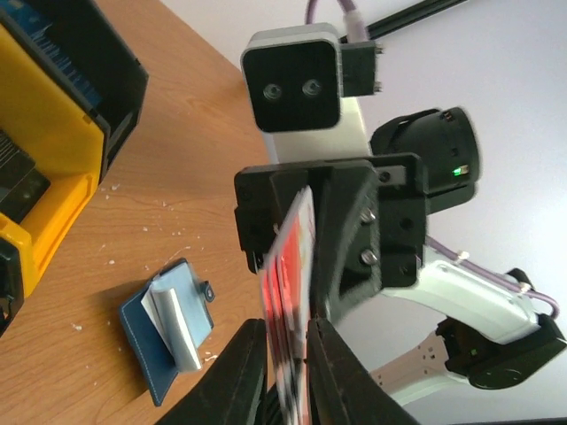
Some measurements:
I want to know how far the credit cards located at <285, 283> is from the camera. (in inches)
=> 3.4 inches
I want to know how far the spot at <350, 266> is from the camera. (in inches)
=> 6.5 inches
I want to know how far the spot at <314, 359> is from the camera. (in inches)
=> 3.1 inches
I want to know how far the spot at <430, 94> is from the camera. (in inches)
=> 33.5 inches
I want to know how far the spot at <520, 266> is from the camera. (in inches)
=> 30.5 inches
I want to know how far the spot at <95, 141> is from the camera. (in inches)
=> 11.0 inches
